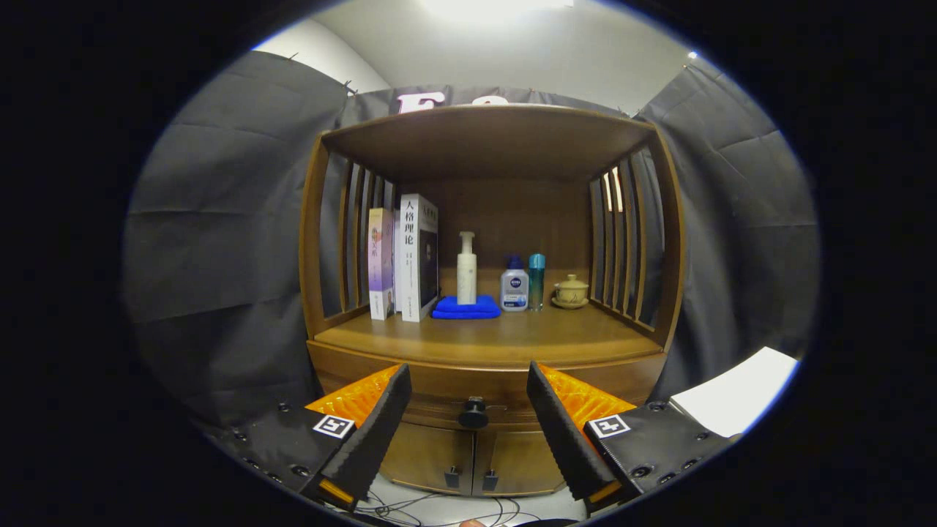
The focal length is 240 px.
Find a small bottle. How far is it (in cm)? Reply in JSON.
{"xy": [538, 260], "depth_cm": 50.5}
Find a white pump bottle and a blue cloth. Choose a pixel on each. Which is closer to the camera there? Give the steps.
White pump bottle: pixel (466, 260), depth ≈ 51.8 cm
Blue cloth: pixel (483, 309), depth ≈ 46.5 cm
Depths: 46.5 < 51.8
Closer to the camera: blue cloth
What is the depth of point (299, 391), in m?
0.654
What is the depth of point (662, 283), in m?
0.265
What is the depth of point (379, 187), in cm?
51.3
